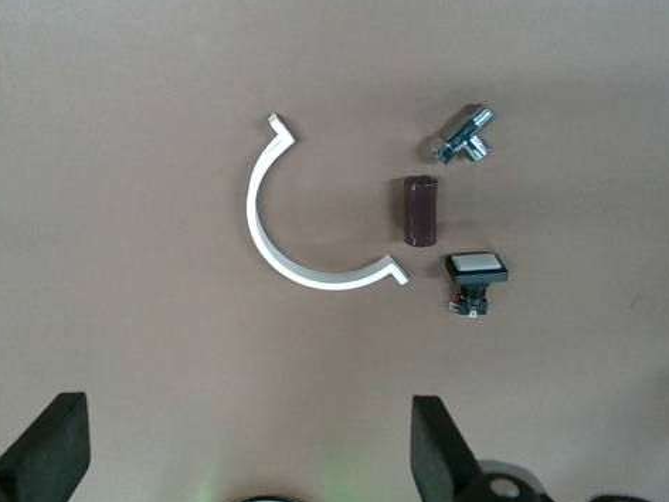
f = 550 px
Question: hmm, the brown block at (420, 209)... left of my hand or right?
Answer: Right for the brown block at (420, 209).

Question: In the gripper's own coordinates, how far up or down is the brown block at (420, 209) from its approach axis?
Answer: In the tool frame, the vertical correction needed to align with the brown block at (420, 209) is 0.041 m up.

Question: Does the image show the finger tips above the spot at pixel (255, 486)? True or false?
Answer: True.

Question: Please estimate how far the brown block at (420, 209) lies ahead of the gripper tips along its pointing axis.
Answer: That'd be 0.340 m.

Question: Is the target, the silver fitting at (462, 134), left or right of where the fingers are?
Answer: It's right for the silver fitting at (462, 134).

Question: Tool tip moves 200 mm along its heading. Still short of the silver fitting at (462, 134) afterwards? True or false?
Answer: True

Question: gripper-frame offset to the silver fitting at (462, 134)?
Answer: Go 0.166 m right, 0.108 m up and 0.326 m forward.

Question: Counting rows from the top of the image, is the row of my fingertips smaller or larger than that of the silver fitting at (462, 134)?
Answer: The row number is larger for the fingertips.

